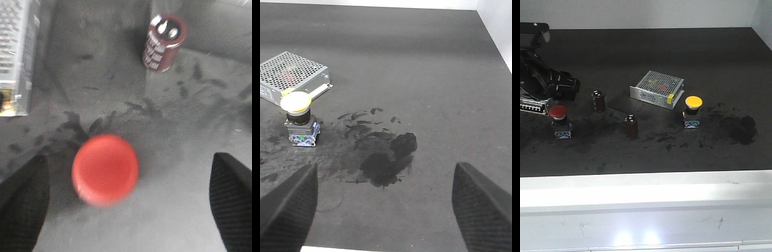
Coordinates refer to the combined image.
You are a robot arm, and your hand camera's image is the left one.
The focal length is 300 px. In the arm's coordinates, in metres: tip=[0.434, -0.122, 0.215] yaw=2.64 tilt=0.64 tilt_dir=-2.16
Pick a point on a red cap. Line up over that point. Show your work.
Red cap: pixel (106, 169)
Where the gripper would land: (122, 175)
Error right in the image ≈ -0.010 m
Error up in the image ≈ 0.004 m
Image right, in the arm's axes = (cos(yaw), sin(yaw)) = (cos(2.64), sin(2.64)) = (-0.877, 0.481)
Image up, in the arm's axes = (-sin(yaw), cos(yaw)) = (-0.481, -0.877)
Move = error right · image right + error up · image up = -0.010 · (-0.877, 0.481) + 0.004 · (-0.481, -0.877) = (0.007, -0.008) m
Goal = tip + move = (0.434, -0.122) + (0.007, -0.008) = (0.441, -0.130) m
Length of the move = √(0.007² + (-0.008)²) = 0.011 m
Lined up before moving (within 0.02 m)? 0.011 < 0.02, so yes
